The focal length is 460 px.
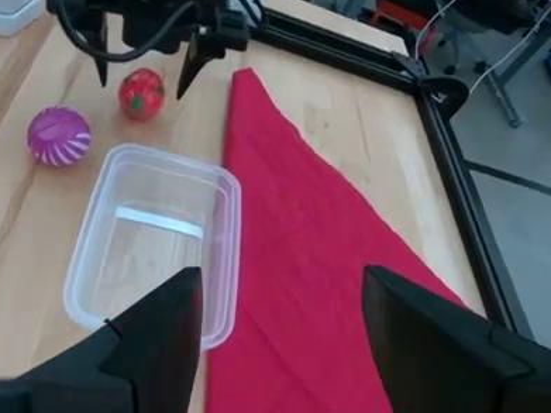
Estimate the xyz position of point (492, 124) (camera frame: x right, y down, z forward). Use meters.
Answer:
(1.320, -0.501, 2.895)

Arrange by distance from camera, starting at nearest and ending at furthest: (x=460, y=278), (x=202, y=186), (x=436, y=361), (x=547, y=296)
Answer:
1. (x=436, y=361)
2. (x=202, y=186)
3. (x=460, y=278)
4. (x=547, y=296)

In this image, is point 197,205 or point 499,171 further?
point 499,171

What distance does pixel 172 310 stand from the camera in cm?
7.7

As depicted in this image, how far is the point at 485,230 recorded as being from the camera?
0.592m

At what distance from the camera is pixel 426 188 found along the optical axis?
0.623 m

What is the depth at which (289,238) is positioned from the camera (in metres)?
0.465

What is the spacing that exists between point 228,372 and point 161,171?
184 mm

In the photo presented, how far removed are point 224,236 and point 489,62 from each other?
3.376 metres

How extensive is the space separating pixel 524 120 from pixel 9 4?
10.848 ft

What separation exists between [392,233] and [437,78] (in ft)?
1.113

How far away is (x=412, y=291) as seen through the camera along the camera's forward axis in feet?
0.298

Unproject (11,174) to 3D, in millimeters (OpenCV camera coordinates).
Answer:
(-233, -29, 383)

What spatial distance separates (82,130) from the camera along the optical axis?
1.284 ft

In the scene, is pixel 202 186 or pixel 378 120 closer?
pixel 202 186

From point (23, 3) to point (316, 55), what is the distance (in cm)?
40.9

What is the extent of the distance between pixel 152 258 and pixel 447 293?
0.320 m

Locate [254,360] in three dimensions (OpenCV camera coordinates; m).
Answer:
(-0.018, 0.125, 0.371)

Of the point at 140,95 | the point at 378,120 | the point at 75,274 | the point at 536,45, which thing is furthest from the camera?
the point at 536,45

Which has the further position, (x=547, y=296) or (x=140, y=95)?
(x=547, y=296)

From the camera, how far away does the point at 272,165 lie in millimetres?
516

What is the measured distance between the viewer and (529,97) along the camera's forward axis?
3.405m

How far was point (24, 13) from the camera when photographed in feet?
1.587
